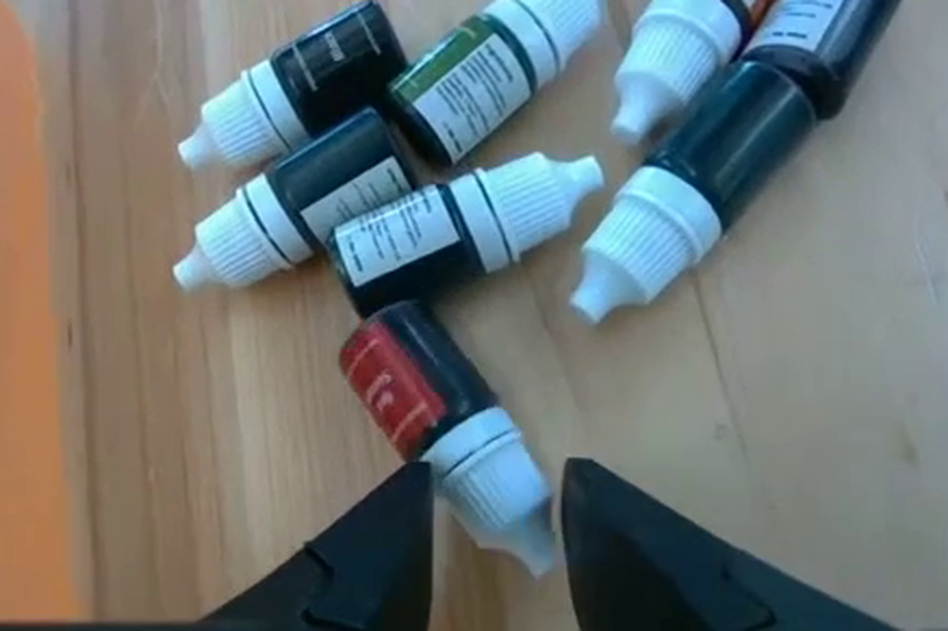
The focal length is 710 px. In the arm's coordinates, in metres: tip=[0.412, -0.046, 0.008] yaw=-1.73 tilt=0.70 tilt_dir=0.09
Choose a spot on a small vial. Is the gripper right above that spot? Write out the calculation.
Small vial: at (421, 389)
Spot straight below the gripper: (503, 495)
Error right in the image ≈ -0.011 m
Error up in the image ≈ 0.017 m
Image right, in the arm's axes = (cos(yaw), sin(yaw)) = (cos(-1.73), sin(-1.73)) = (-0.159, -0.987)
Image up, in the arm's axes = (-sin(yaw), cos(yaw)) = (0.987, -0.159)
Move = error right * image right + error up * image up = -0.011 * (-0.159, -0.987) + 0.017 * (0.987, -0.159) = (0.019, 0.008) m
New position = tip + move = (0.412, -0.046) + (0.019, 0.008) = (0.431, -0.038) m
Length of the move = sqrt(0.019^2 + 0.008^2) = 0.021 m
Lined up (within 0.02 m)? 0.021 >= 0.02, so no
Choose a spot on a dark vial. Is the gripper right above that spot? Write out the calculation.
Dark vial: at (827, 22)
Spot straight below the gripper: (503, 495)
Error right in the image ≈ 0.055 m
Error up in the image ≈ 0.071 m
Image right, in the arm's axes = (cos(yaw), sin(yaw)) = (cos(-1.73), sin(-1.73)) = (-0.159, -0.987)
Image up, in the arm's axes = (-sin(yaw), cos(yaw)) = (0.987, -0.159)
Move = error right * image right + error up * image up = 0.055 * (-0.159, -0.987) + 0.071 * (0.987, -0.159) = (0.061, -0.066) m
New position = tip + move = (0.412, -0.046) + (0.061, -0.066) = (0.473, -0.112) m
Length of the move = sqrt(0.061^2 + (-0.066)^2) = 0.090 m
Lined up (within 0.02 m)? 0.090 >= 0.02, so no
